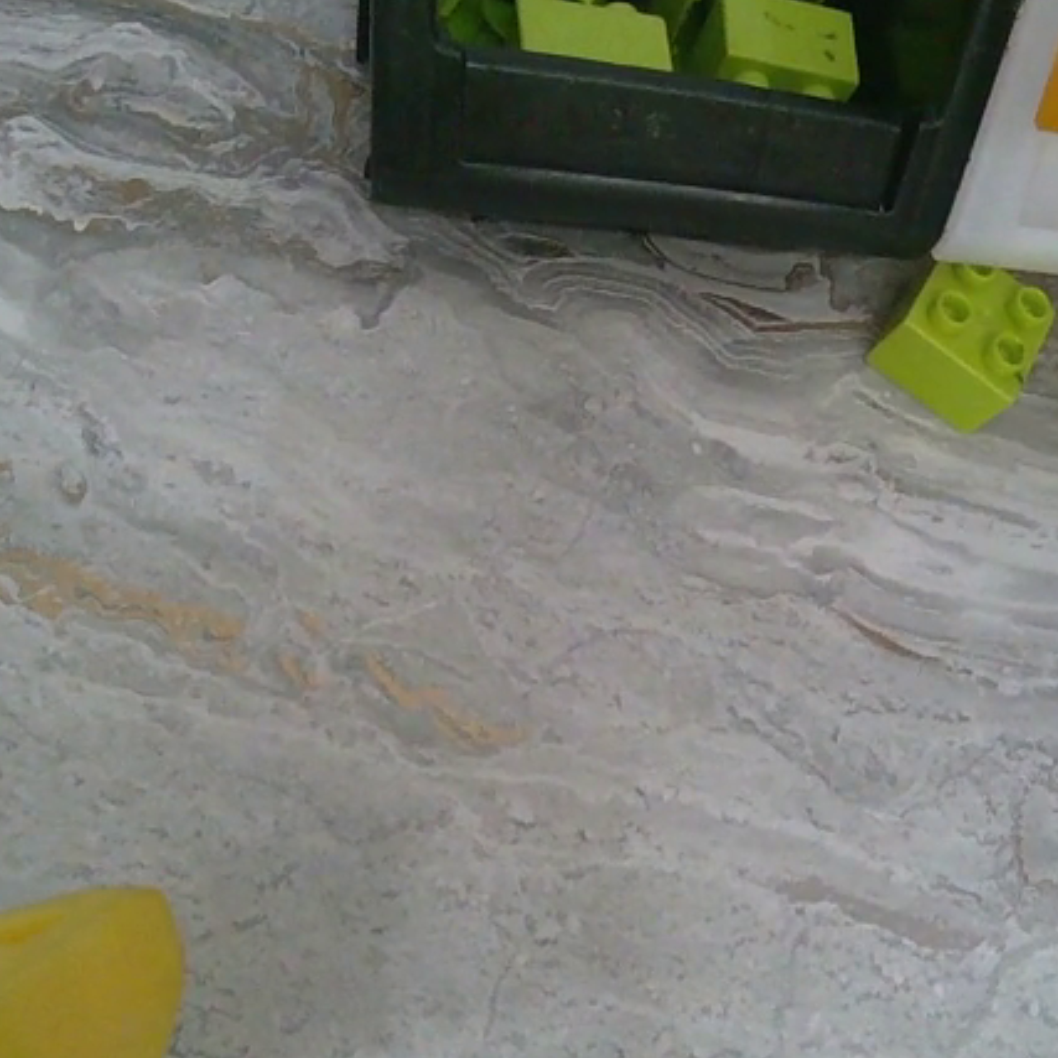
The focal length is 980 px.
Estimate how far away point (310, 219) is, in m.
0.200
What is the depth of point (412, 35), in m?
0.162
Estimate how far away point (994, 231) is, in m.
0.211
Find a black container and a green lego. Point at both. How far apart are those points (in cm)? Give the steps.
Black container: pixel (662, 144), depth ≈ 18.7 cm
Green lego: pixel (965, 343), depth ≈ 22.0 cm
Difference in the image plane ≈ 7.5 cm
Depth difference = 22.0 − 18.7 = 3.3 cm
Straight-line distance = √(difference in the image plane² + depth difference²) = √(7.5² + 3.3²) = 8.2 cm
